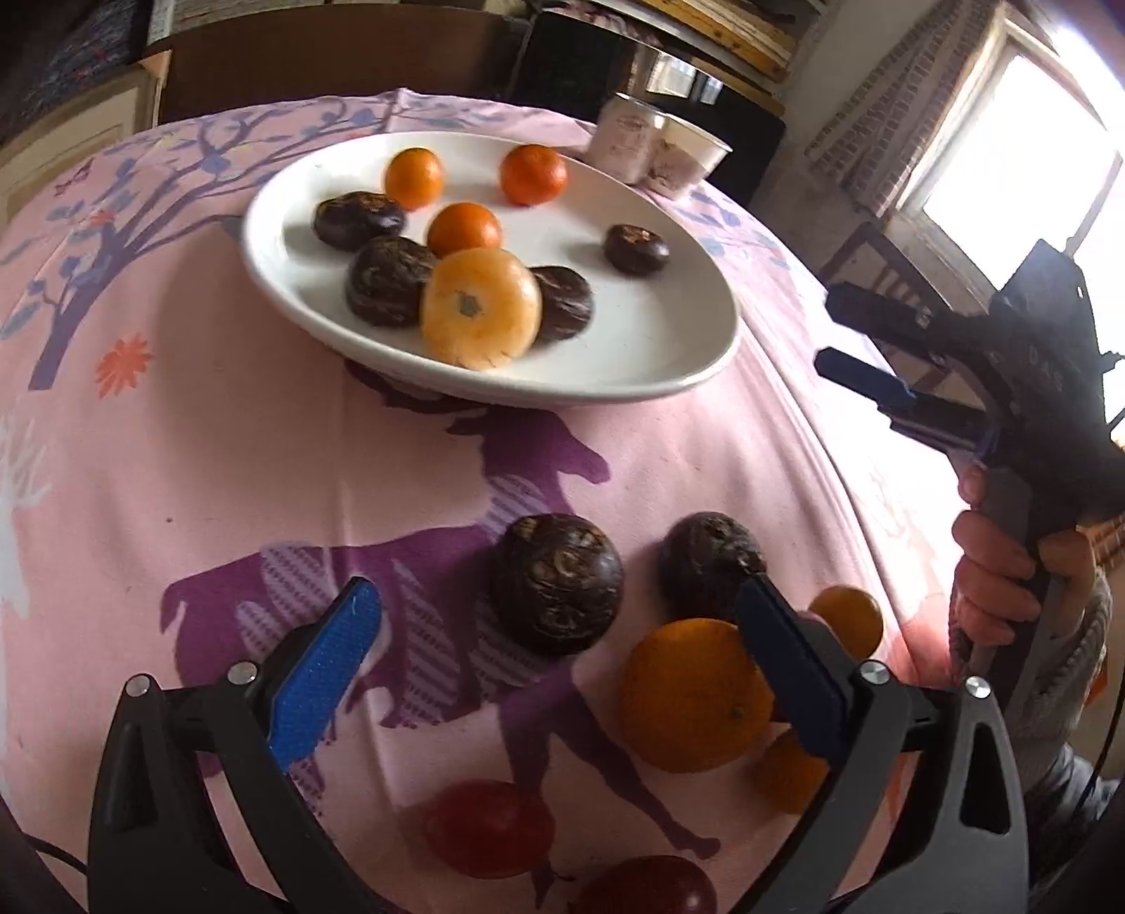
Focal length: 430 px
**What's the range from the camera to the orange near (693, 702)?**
94 mm from the camera.

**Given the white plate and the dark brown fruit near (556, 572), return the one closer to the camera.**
The dark brown fruit is the nearer one.

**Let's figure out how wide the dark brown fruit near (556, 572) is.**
Around 37 mm, I'd say.

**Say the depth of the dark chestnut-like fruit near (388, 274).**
About 138 mm from the camera.

